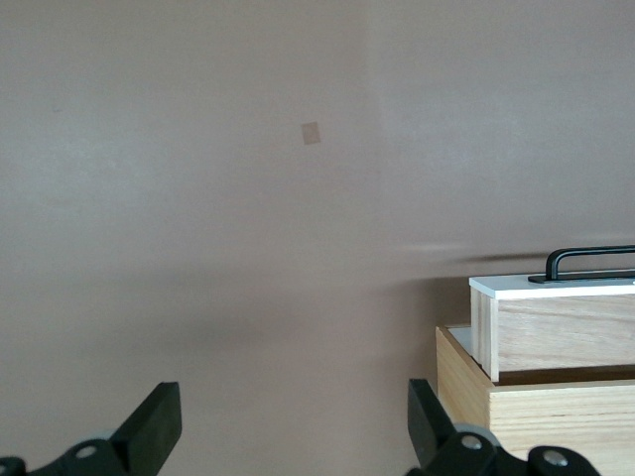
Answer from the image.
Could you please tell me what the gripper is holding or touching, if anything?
The gripper does not appear to be holding anything.
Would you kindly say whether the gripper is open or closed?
The gripper is open, with its two fingers spread well apart.
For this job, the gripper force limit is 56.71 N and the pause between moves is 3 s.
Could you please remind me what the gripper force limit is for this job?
56.71 N
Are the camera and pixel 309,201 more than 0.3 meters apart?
Yes
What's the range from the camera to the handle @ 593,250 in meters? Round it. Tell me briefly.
Its depth is about 0.41 meters.
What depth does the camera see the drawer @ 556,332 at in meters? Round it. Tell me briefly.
Close to 0.42 meters.
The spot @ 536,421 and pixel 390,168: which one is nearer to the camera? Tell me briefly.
The spot @ 536,421 is in front.
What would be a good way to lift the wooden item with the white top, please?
Grip its black handle and lift gently.
